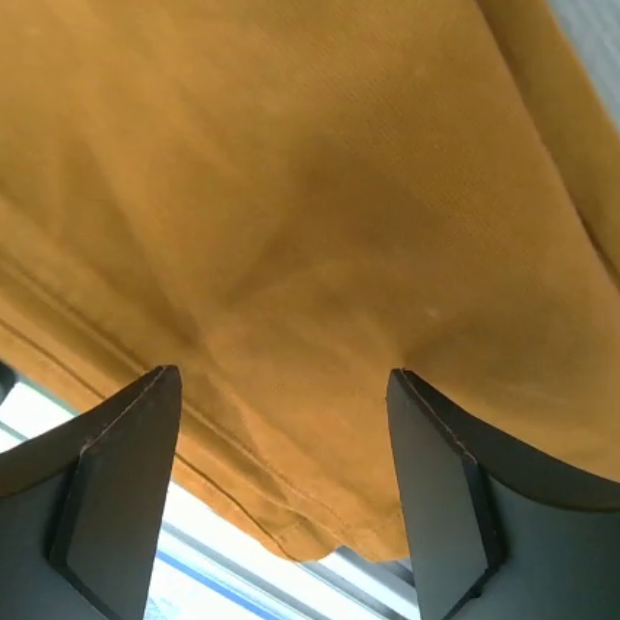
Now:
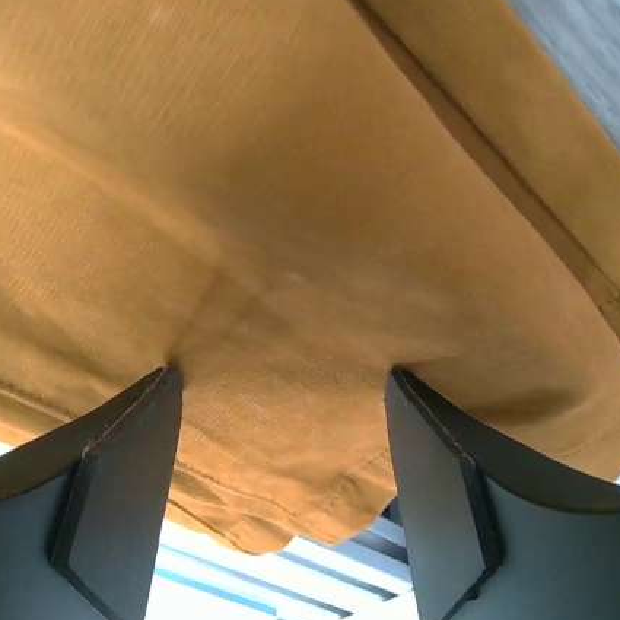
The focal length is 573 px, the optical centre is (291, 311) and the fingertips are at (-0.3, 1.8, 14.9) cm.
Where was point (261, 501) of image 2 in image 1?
[322, 507]
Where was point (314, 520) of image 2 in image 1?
[363, 536]
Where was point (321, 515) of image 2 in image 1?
[371, 534]
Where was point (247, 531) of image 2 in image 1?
[294, 536]
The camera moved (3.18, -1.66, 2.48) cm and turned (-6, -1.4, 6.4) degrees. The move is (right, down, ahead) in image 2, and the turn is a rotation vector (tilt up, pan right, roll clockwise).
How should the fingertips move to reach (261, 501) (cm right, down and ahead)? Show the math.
Same point in image 1: (322, 507)
Lens distortion: small
Corrected for the turn = (322, 507) rotated by (6, 1.4, -6.4) degrees = (353, 437)
Parallax in x = 353 − 261 = 92 px
Pixels from centre = 353 − 291 = 62 px
Depth = (focal length × move right − pixels from centre × move ahead) / parallax = (573 × 3.18 − 62 × 2.48) / 92 = (1822.14 − 153.76) / 92 = 1668.38 / 92 = 18.1 cm
Right of the camera = (x − centre x) × depth / focal length = (261 − 291) × 18.1 / 573 = -0.9 cm
Down from the camera = (y − centre y) × depth / focal length = (501 − 311) × 18.1 / 573 = 6.0 cm
Offset = (right, down, depth) − fingertips = (-0.9, 6.0, 18.1) − (-0.3, 1.8, 14.9) = (-0.6, 4.2, 3.2) cm
Between the fingers? no
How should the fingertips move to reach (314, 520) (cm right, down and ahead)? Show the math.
Same point in image 1: (363, 536)
Lens distortion: small
Corrected for the turn = (363, 536) rotated by (6, 1.4, -6.4) degrees = (395, 460)
Parallax in x = 395 − 314 = 81 px
Pixels from centre = 395 − 291 = 104 px
Depth = (focal length × move right − pixels from centre × move ahead) / parallax = (573 × 3.18 − 104 × 2.48) / 81 = (1822.14 − 257.92) / 81 = 1564.22 / 81 = 19.3 cm
Right of the camera = (x − centre x) × depth / focal length = (314 − 291) × 19.3 / 573 = 0.8 cm
Down from the camera = (y − centre y) × depth / focal length = (520 − 311) × 19.3 / 573 = 7.0 cm
Offset = (right, down, depth) − fingertips = (0.8, 7.0, 19.3) − (-0.3, 1.8, 14.9) = (1.1, 5.2, 4.4) cm
Between the fingers? no
